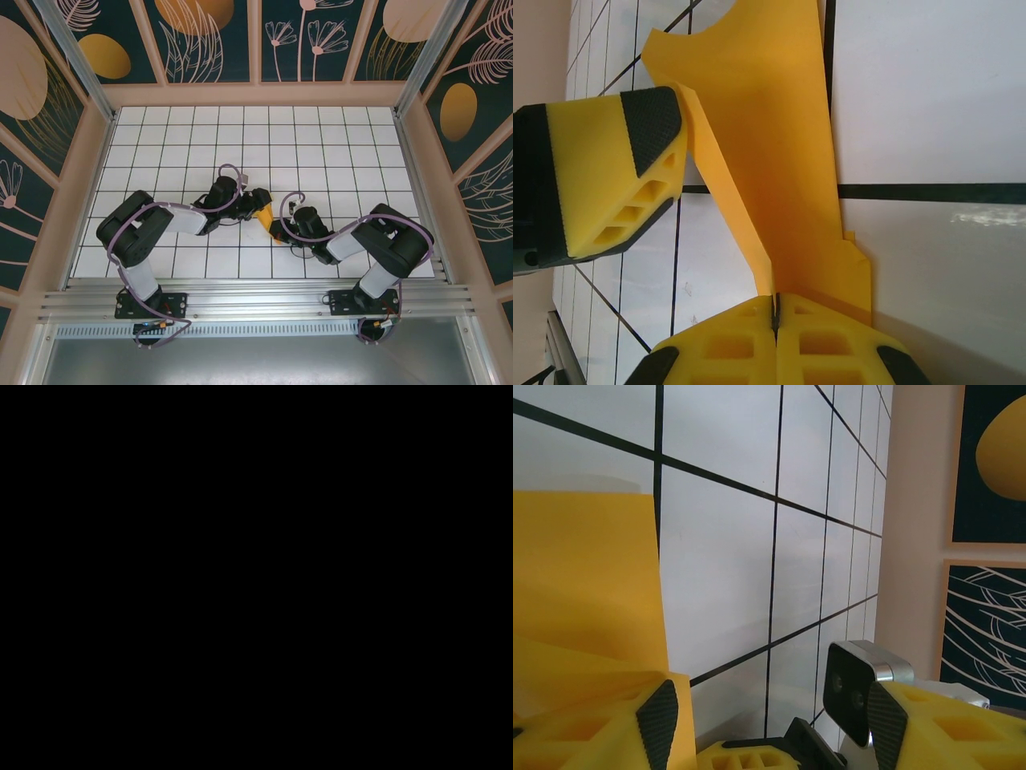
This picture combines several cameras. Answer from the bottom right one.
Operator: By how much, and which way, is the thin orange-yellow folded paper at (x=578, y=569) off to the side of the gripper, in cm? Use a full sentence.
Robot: I need to move sideways to line up with the thin orange-yellow folded paper at (x=578, y=569), and the move is 5.9 centimetres to the left.
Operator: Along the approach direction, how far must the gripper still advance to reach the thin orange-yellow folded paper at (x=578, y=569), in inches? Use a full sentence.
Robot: Moving straight along its axis, the tool tip reaches the level of the thin orange-yellow folded paper at (x=578, y=569) after 0.7 inches.
